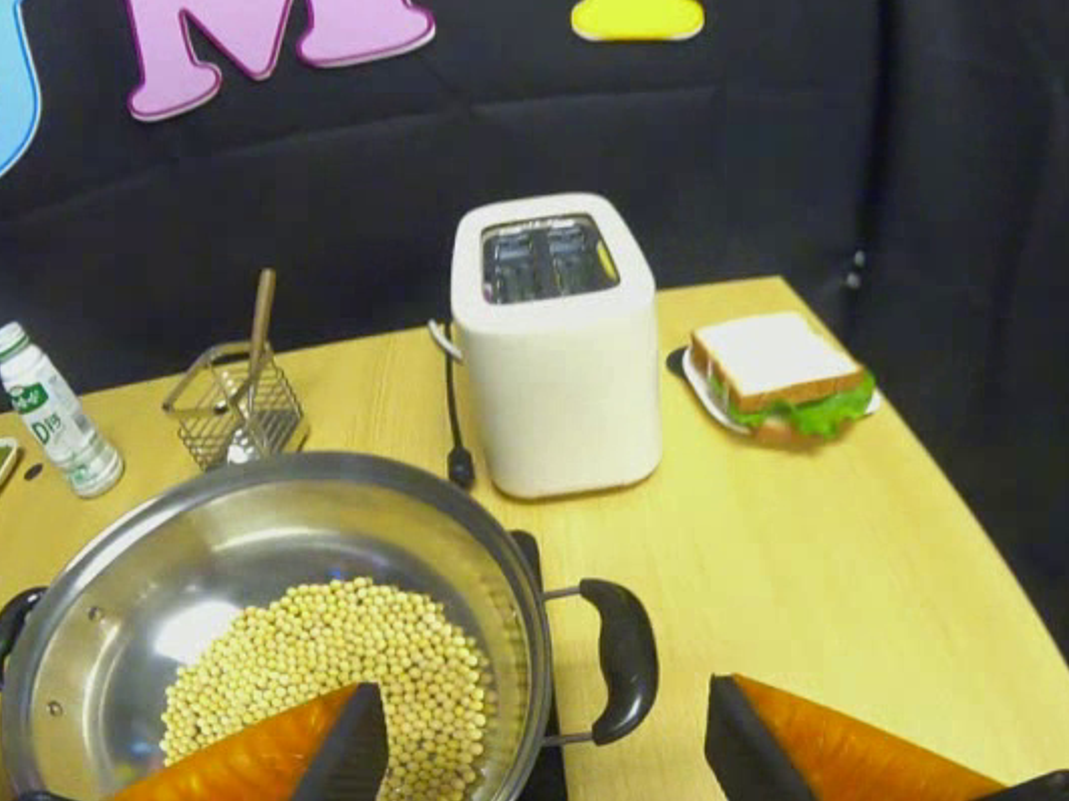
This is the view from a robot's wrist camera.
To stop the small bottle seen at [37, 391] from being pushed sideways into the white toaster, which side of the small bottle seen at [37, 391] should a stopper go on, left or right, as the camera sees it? Right.
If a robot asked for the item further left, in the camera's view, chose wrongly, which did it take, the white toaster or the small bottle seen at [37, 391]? The white toaster.
